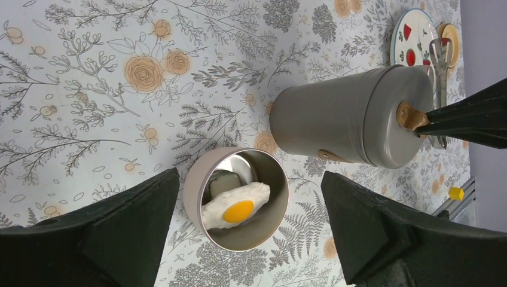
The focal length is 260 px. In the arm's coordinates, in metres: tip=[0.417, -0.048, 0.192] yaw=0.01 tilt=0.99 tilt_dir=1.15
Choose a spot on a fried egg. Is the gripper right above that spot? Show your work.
Fried egg: pixel (236, 206)
Where the gripper would land: (170, 161)
Offset right in the image ≈ 0.061 m
Offset up in the image ≈ -0.051 m
Image right, in the arm's axes = (cos(yaw), sin(yaw)) = (cos(0.01), sin(0.01)) = (1.000, 0.010)
Image up, in the arm's axes = (-sin(yaw), cos(yaw)) = (-0.010, 1.000)
Move = offset right * image right + offset up * image up = 0.061 * (1.000, 0.010) + (-0.051) * (-0.010, 1.000) = (0.062, -0.050) m
Target = tip + move = (0.417, -0.048) + (0.062, -0.050) = (0.479, -0.098) m
Distance to move = sqrt(0.062^2 + (-0.050)^2) = 0.080 m
Lined up (within 0.02 m)? 0.080 >= 0.02, so no
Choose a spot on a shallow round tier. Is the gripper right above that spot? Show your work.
Shallow round tier: pixel (194, 191)
Where the gripper would land: (170, 161)
Offset right in the image ≈ 0.013 m
Offset up in the image ≈ -0.029 m
Image right, in the arm's axes = (cos(yaw), sin(yaw)) = (cos(0.01), sin(0.01)) = (1.000, 0.010)
Image up, in the arm's axes = (-sin(yaw), cos(yaw)) = (-0.010, 1.000)
Move = offset right * image right + offset up * image up = 0.013 * (1.000, 0.010) + (-0.029) * (-0.010, 1.000) = (0.013, -0.029) m
Target = tip + move = (0.417, -0.048) + (0.013, -0.029) = (0.430, -0.077) m
Distance to move = sqrt(0.013^2 + (-0.029)^2) = 0.032 m
Lined up (within 0.02 m)? 0.032 >= 0.02, so no
